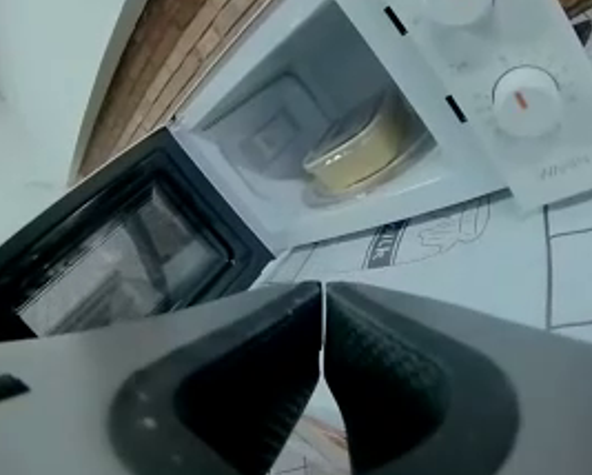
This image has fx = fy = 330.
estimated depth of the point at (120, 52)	990 millimetres
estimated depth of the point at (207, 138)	422 millimetres
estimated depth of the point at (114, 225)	381 millimetres
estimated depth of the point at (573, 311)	158 millimetres
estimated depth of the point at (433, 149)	302 millimetres
